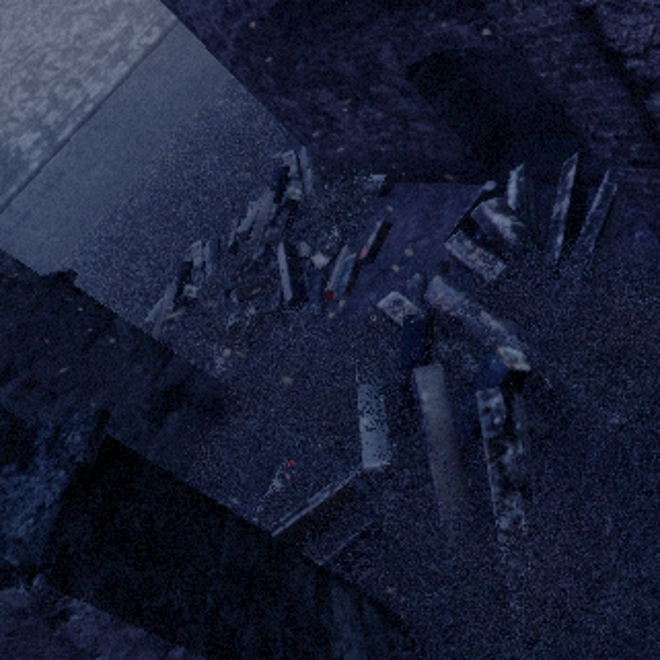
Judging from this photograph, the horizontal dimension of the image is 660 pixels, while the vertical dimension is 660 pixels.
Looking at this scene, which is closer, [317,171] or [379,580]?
[379,580]

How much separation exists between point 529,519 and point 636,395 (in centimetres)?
93

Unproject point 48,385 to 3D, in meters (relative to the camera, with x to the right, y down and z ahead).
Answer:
(-2.22, 0.41, 5.27)

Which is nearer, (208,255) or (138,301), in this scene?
(208,255)

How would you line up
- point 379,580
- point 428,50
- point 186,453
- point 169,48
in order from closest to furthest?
1. point 379,580
2. point 428,50
3. point 186,453
4. point 169,48

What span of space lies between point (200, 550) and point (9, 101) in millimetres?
27851

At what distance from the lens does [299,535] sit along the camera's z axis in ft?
13.7

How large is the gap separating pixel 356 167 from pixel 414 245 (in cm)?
208

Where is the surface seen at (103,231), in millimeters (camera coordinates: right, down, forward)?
(-6518, -2941, 18839)

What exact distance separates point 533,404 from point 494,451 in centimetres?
51

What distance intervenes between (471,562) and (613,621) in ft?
2.45

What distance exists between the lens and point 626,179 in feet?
10.1

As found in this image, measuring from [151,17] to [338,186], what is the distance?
21.6 m

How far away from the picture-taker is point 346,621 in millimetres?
2981

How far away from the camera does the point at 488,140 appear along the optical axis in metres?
5.72

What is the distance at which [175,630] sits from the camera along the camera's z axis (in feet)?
7.63

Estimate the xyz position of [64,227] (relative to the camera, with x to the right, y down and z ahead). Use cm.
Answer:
(-1029, -412, 2536)

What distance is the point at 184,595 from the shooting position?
95.5 inches

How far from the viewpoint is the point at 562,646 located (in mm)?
2738

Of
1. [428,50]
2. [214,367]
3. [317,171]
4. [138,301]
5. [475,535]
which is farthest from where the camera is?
[138,301]

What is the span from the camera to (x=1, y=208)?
24.2 metres

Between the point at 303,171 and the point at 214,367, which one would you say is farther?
the point at 303,171

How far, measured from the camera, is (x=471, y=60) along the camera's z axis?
5.19 meters
